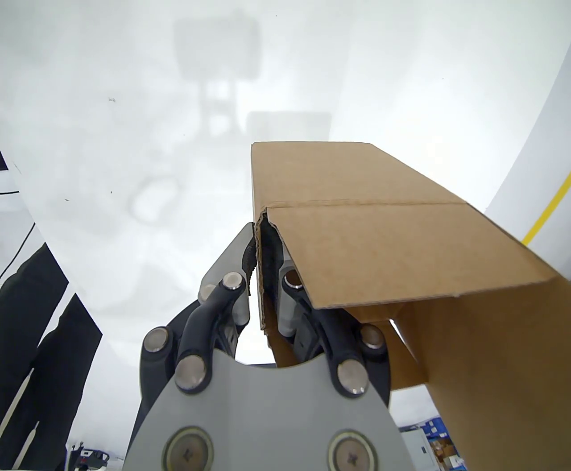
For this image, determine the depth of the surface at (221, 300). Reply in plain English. 8.1 cm from the camera.
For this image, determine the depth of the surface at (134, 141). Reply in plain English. 20.7 cm from the camera.
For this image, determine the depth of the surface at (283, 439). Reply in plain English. 4.8 cm from the camera.
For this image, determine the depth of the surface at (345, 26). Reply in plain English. 16.7 cm from the camera.
